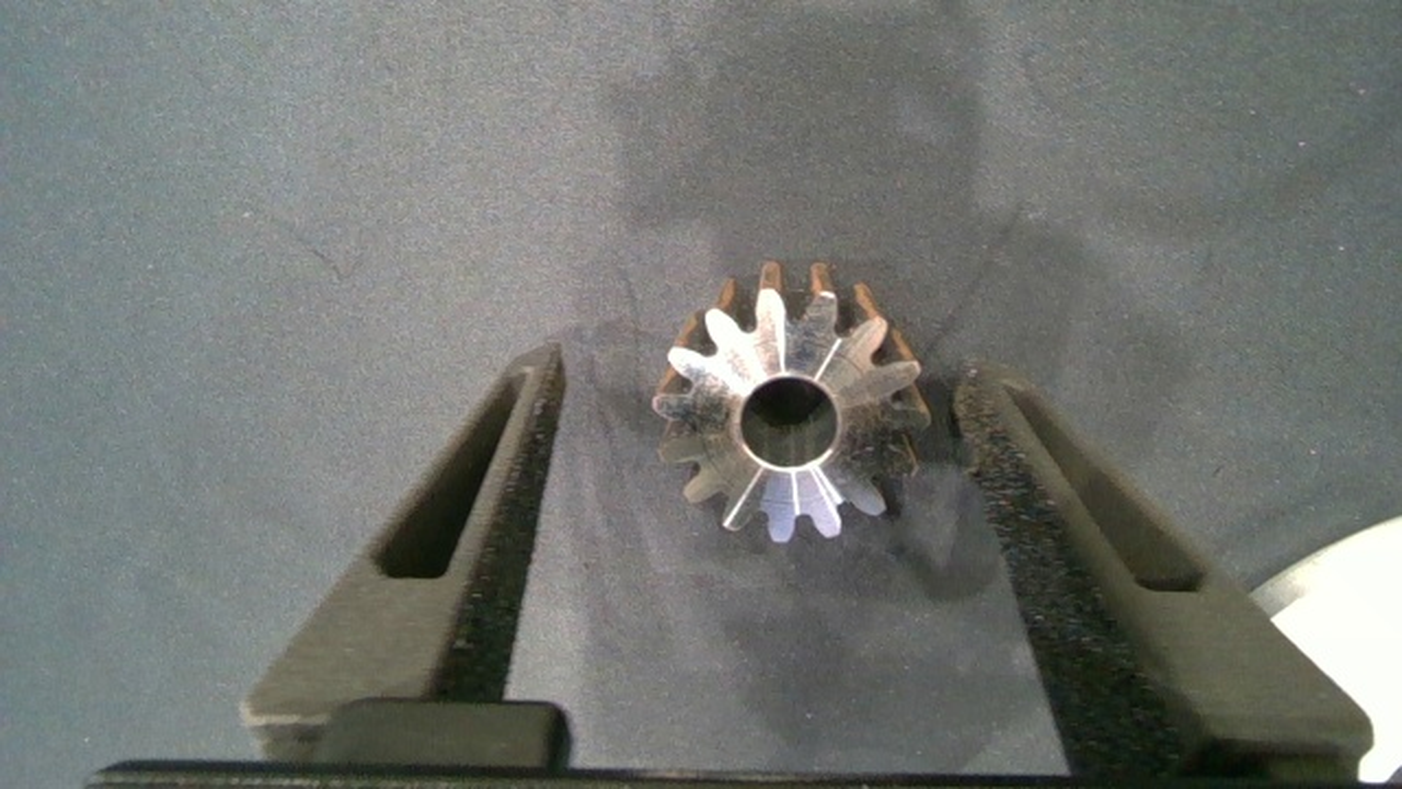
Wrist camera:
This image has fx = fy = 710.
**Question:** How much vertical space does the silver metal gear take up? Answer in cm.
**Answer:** I'd say 2.4 centimetres.

